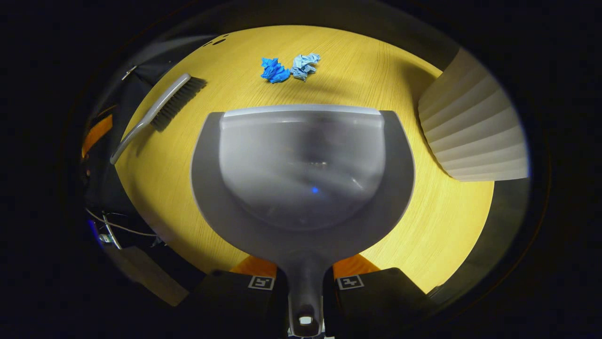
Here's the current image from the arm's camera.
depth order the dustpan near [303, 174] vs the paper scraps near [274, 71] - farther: the paper scraps
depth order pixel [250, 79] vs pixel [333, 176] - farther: pixel [250, 79]
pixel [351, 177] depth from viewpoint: 14.5 cm
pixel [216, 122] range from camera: 13.8 cm
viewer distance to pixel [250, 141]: 14.8 cm
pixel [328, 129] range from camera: 14.8 cm
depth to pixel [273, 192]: 14.4 cm
